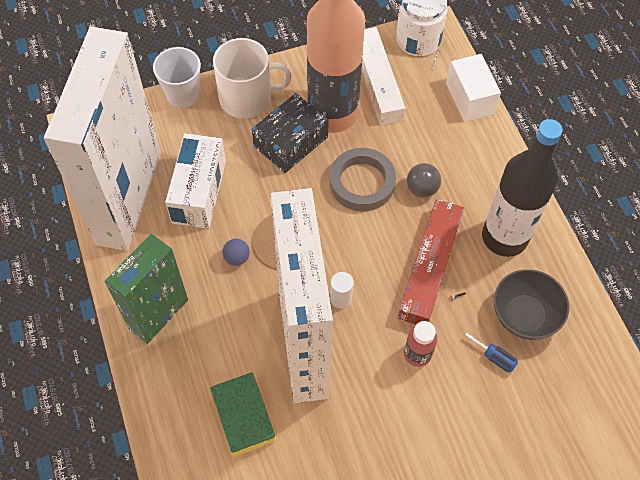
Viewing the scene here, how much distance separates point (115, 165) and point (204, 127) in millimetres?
276

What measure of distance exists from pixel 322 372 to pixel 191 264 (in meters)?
0.325

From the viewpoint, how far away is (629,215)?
2.486 m

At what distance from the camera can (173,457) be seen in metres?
1.236

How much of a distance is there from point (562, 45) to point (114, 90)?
1.941 metres

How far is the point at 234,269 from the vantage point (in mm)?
1372

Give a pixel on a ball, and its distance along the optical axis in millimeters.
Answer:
(236, 252), 1341 millimeters

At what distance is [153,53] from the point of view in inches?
107.95

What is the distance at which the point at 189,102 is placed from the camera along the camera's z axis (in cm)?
150.3

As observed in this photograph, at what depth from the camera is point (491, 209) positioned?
4.359 feet

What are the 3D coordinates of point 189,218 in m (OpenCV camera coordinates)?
(-0.207, -0.034, 1.383)

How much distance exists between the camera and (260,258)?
137.7 centimetres

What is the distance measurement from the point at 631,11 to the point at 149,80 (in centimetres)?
157.0

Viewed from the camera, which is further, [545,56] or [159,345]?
[545,56]

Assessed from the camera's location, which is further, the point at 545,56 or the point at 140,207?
the point at 545,56

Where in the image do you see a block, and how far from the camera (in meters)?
[473,87], 1.461 meters

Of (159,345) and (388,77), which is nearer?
(159,345)

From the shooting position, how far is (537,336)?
1278mm

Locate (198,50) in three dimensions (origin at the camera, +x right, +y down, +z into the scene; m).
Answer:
(-0.384, -0.599, 2.749)
